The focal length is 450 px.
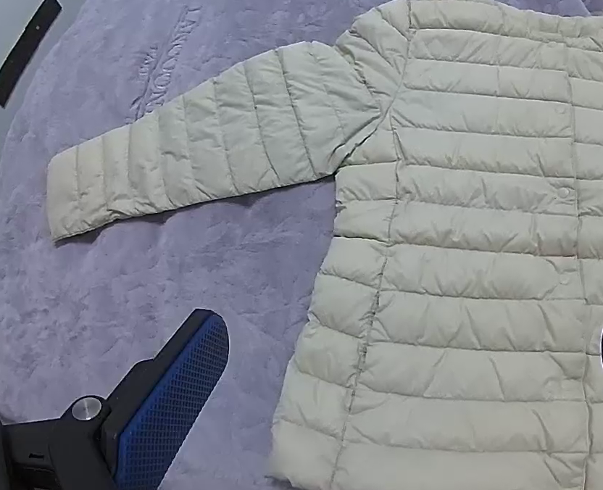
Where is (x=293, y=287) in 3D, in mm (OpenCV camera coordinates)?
(-7, 37, 394)

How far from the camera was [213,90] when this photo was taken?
1.549 feet

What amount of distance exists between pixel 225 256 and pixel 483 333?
9.57 inches

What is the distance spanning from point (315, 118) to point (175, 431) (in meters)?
0.373

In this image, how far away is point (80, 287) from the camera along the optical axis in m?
0.460

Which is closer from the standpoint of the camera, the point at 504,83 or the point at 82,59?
the point at 504,83

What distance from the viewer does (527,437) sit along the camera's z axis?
10.44 inches

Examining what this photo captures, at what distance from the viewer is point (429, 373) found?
1.031 ft

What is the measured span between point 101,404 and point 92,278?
420mm

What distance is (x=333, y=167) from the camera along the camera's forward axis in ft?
1.364

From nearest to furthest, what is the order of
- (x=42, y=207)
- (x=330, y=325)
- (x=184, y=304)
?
(x=330, y=325), (x=184, y=304), (x=42, y=207)

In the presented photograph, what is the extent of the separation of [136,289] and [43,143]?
0.910ft

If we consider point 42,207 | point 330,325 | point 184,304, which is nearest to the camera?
point 330,325

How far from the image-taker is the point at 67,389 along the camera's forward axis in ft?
1.372

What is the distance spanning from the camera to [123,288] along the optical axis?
1.462 ft

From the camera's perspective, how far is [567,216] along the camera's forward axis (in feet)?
1.077

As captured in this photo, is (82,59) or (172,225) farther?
(82,59)

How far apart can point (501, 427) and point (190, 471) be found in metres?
0.263

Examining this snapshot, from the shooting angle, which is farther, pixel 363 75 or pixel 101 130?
pixel 101 130

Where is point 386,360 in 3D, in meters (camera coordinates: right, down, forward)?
(0.061, 0.088, 0.326)

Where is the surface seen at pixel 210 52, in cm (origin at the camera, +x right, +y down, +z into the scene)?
(-12.7, -23.9, 52.8)

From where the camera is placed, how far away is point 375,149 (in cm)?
40.4

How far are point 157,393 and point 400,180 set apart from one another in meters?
0.327
